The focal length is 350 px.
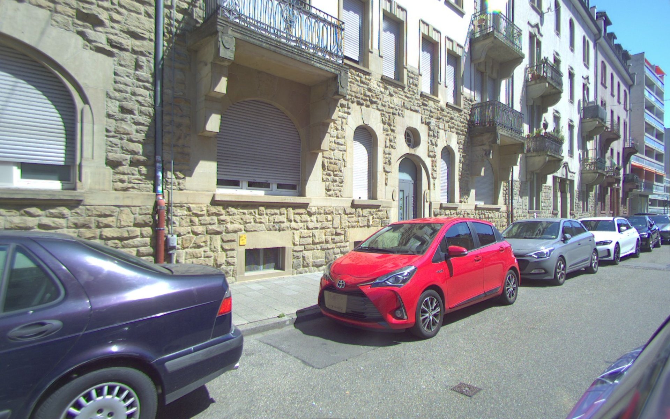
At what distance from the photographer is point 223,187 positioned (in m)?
7.20

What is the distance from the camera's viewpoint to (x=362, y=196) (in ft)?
32.3

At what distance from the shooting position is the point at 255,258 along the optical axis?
7498 millimetres

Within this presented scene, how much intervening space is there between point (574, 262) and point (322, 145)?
647cm

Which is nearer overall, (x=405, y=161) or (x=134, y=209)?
(x=134, y=209)

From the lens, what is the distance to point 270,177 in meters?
7.91

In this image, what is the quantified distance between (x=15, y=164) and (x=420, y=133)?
10067mm

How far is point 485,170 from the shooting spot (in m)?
13.6

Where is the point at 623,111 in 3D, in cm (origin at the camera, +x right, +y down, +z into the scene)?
(2867, -887, 3390)

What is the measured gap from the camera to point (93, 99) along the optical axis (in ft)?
18.1

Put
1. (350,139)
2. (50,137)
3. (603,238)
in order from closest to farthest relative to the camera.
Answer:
(50,137), (350,139), (603,238)

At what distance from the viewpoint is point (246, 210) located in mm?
7189

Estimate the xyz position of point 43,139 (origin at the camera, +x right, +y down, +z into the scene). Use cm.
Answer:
(-435, -96, 525)

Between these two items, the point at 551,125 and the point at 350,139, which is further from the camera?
the point at 551,125

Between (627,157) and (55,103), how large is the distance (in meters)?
45.5

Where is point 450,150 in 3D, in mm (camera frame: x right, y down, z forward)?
(4484, -1970, 12977)

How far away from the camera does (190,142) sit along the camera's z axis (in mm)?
6485

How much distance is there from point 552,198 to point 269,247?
18.7 m

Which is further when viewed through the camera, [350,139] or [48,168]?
[350,139]

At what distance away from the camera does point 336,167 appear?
351 inches

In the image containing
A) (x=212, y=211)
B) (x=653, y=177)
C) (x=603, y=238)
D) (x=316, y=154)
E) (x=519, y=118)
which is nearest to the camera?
(x=212, y=211)

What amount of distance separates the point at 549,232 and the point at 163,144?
994 centimetres

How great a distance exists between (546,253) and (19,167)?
974 cm
